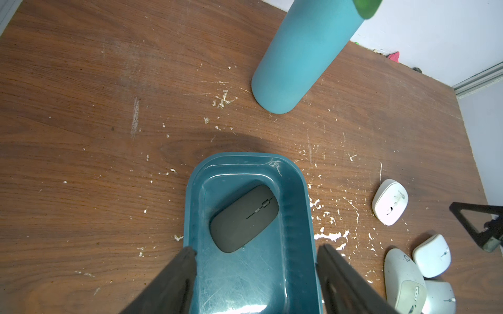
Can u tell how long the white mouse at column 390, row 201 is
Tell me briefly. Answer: Maybe 8.6 cm.
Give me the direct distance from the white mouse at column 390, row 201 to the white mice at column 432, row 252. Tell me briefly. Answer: I'd say 14.0 cm.
